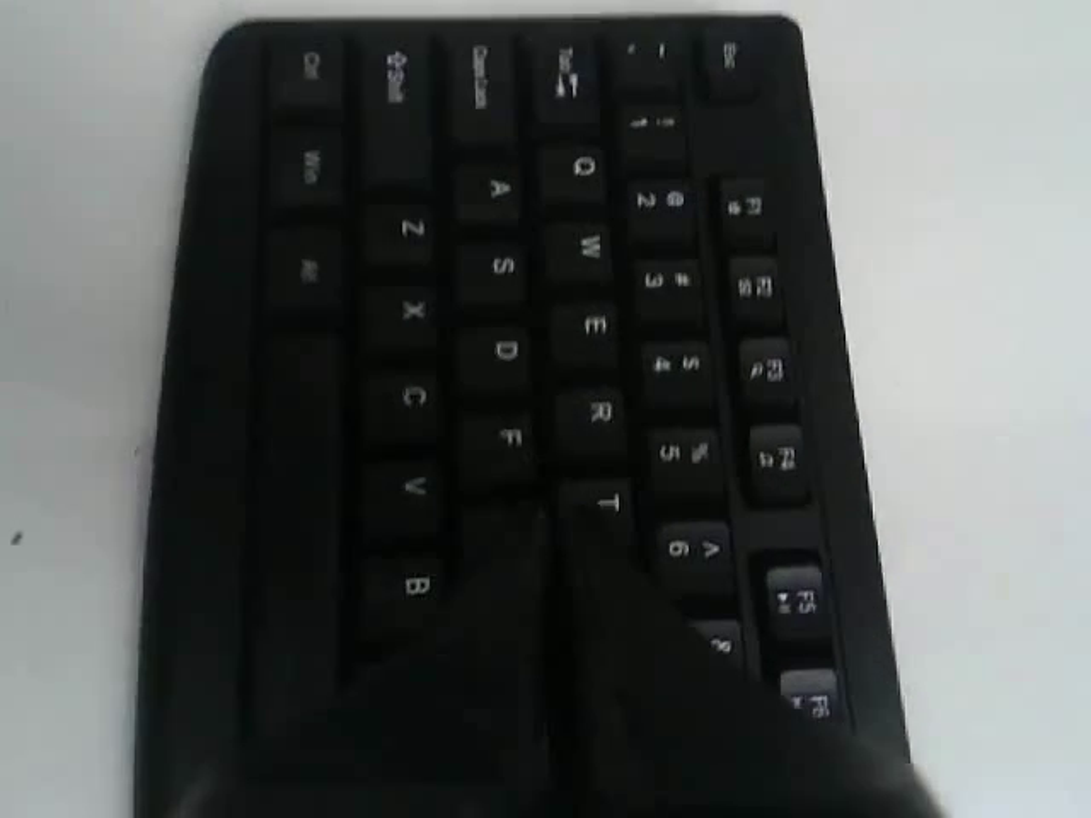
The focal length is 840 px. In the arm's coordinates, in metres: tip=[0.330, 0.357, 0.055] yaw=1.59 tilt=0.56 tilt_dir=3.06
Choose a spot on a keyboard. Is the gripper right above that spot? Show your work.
Keyboard: pixel (505, 263)
Where the gripper would land: (533, 593)
Gap right in the picture ≈ -0.007 m
Gap up in the picture ≈ 0.067 m
Picture right, in the arm's axes = (cos(yaw), sin(yaw)) = (cos(1.59), sin(1.59)) = (-0.019, 1.000)
Picture up, in the arm's axes = (-sin(yaw), cos(yaw)) = (-1.000, -0.019)
Move = gap right * picture right + gap up * picture up = -0.007 * (-0.019, 1.000) + 0.067 * (-1.000, -0.019) = (-0.067, -0.008) m
Goal = tip + move = (0.330, 0.357) + (-0.067, -0.008) = (0.263, 0.349) m
Length of the move = sqrt((-0.067)^2 + (-0.008)^2) = 0.067 m
Lined up (within 0.02 m)? 0.067 >= 0.02, so no
